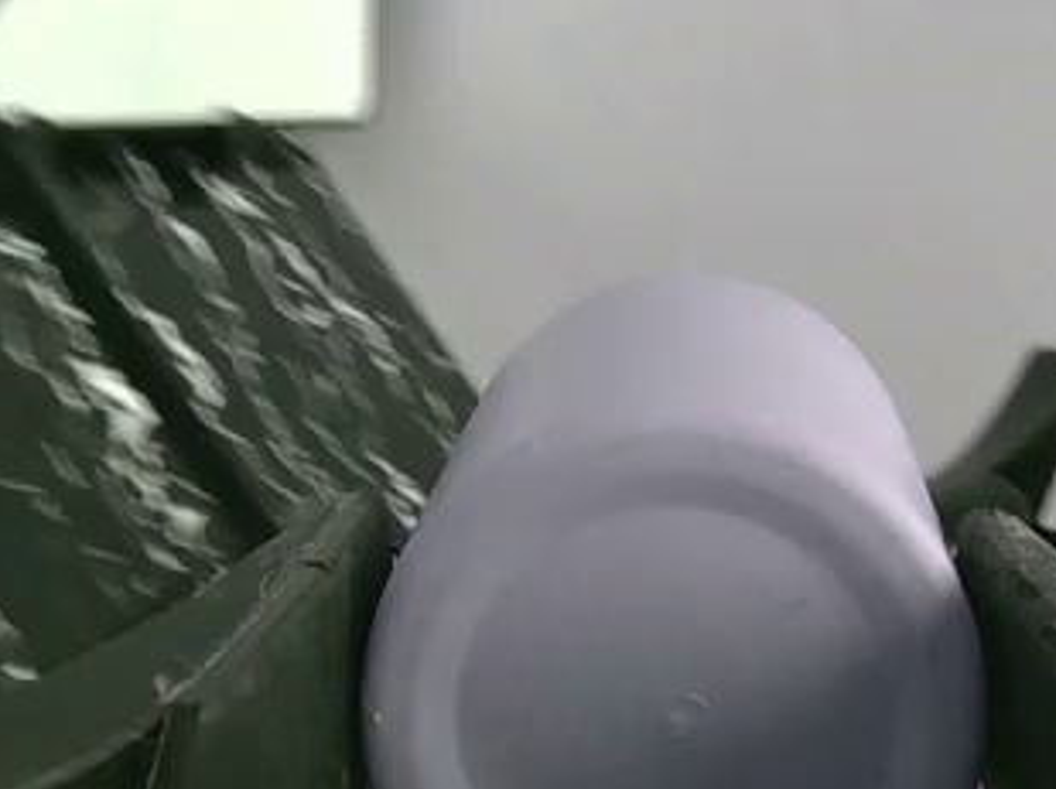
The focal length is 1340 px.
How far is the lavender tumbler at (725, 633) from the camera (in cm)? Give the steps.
True span ≈ 5.9 cm
Edges: (372, 757), (949, 556)
Apparent span = √((949 - 372)² + (757 - 556)²) = 611 px
Depth = focal length · true span / apparent span = 1340 · 5.9 / 611 = 12.9 cm
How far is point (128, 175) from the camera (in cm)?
67.3
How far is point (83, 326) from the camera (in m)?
0.59
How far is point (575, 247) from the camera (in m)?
0.88
